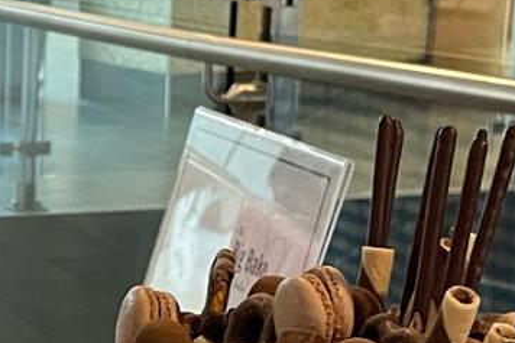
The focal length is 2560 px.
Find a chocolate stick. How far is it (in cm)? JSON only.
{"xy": [428, 226], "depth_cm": 105.8}
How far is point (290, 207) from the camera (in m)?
1.318
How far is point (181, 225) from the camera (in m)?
1.450
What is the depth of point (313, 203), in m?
1.301
